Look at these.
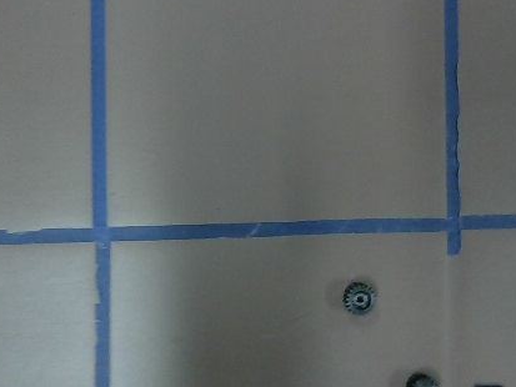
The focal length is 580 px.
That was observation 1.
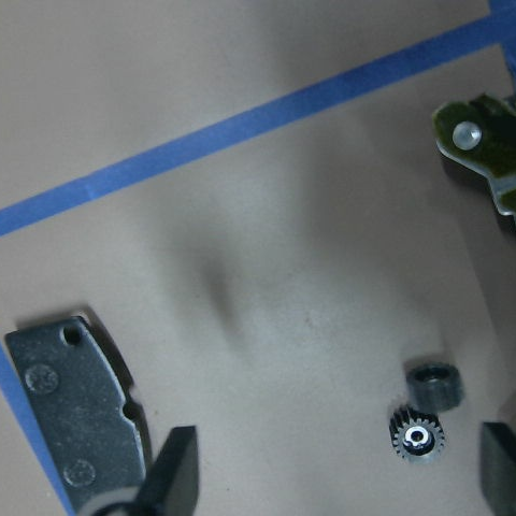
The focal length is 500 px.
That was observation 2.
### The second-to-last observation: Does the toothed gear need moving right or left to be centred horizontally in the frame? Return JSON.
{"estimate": "left"}

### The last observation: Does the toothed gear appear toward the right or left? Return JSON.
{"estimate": "right"}

